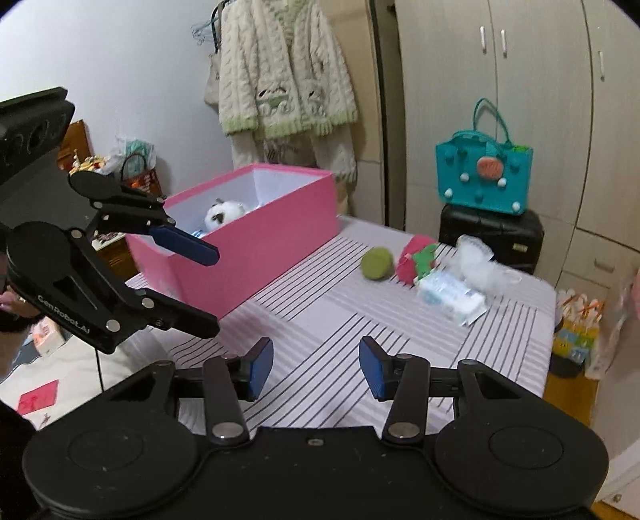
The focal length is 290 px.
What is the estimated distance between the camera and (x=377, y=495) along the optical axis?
0.039 m

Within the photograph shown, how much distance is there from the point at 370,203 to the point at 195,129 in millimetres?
1009

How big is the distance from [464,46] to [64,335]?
5.220 feet

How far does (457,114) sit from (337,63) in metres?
0.514

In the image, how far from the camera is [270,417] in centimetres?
24.2

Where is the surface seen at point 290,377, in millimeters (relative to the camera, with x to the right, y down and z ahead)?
(-23, 97, 278)

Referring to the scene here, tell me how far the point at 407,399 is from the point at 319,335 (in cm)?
25.2

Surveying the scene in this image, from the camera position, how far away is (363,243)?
0.472 meters

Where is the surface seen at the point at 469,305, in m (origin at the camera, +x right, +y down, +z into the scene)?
(0.174, 0.030, 0.303)

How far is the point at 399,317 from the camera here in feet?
1.086

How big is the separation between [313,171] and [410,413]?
1.471ft

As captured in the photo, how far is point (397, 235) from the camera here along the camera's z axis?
0.483 metres

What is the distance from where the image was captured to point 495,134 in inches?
30.96

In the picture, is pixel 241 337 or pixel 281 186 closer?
pixel 241 337

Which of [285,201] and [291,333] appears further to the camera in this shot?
[285,201]

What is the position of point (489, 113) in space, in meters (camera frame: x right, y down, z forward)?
(0.586, -0.550, 0.757)

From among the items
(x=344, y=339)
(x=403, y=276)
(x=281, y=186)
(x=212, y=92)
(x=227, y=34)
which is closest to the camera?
(x=344, y=339)

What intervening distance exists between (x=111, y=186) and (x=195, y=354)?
20.3 centimetres

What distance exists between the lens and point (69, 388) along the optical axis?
0.257m

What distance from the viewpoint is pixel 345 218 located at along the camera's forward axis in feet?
1.809

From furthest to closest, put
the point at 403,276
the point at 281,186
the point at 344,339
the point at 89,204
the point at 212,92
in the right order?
the point at 212,92 → the point at 281,186 → the point at 403,276 → the point at 344,339 → the point at 89,204

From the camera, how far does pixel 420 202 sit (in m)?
1.114
